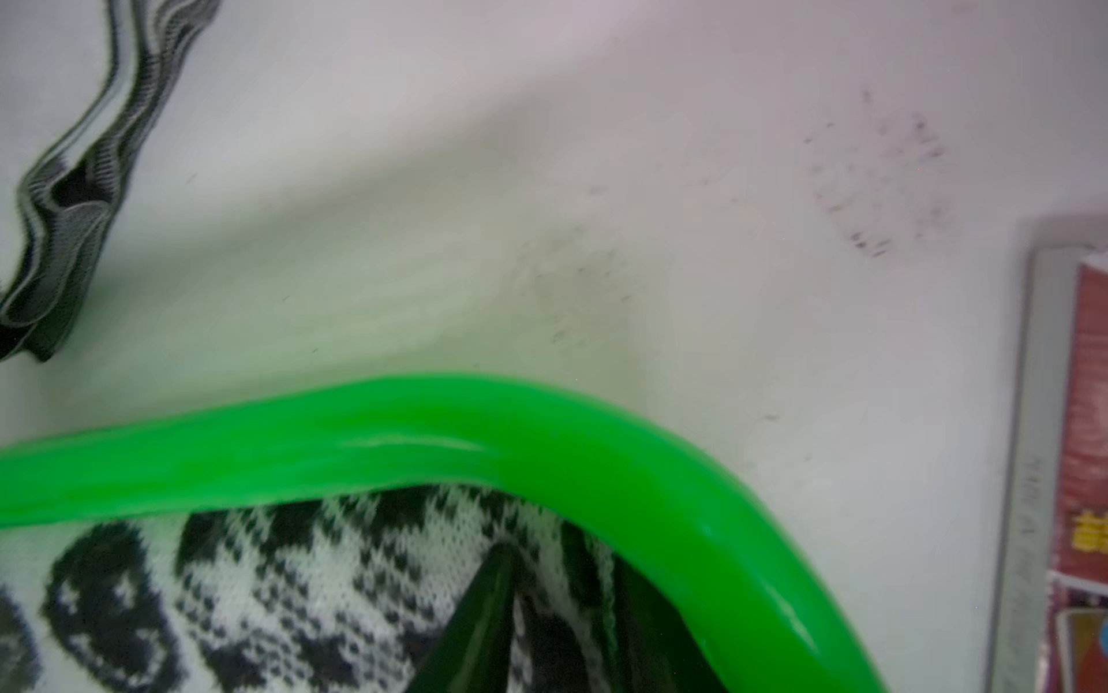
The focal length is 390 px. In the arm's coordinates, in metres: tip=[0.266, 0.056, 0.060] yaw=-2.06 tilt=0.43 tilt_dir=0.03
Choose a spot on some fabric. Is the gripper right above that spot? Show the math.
Fabric: pixel (94, 619)
Spot straight below the gripper: (564, 544)
Error right in the image: about -0.152 m
Error up in the image: about -0.036 m
Image right, in the arm's axes = (cos(yaw), sin(yaw)) = (cos(-2.06), sin(-2.06)) = (-0.470, -0.883)
Image up, in the arm's axes = (-sin(yaw), cos(yaw)) = (0.883, -0.470)
Move = error right * image right + error up * image up = -0.152 * (-0.470, -0.883) + (-0.036) * (0.883, -0.470) = (0.040, 0.151) m
Target = tip + move = (0.266, 0.056) + (0.040, 0.151) = (0.306, 0.207) m
Length of the move = sqrt(0.040^2 + 0.151^2) = 0.156 m
Lined up (within 0.02 m)? 0.156 >= 0.02, so no
